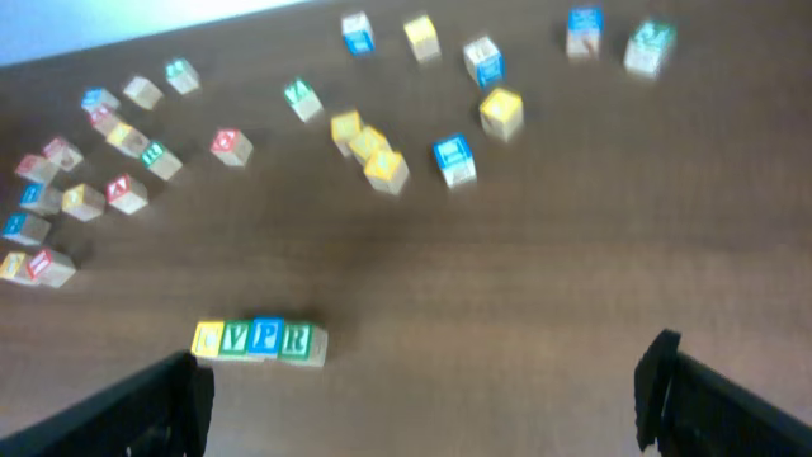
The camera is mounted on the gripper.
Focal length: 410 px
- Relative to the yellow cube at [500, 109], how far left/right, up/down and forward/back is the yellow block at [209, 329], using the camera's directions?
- 27.1 centimetres left, 20.7 centimetres down and 1.9 centimetres back.
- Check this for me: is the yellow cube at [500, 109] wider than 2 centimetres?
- Yep.
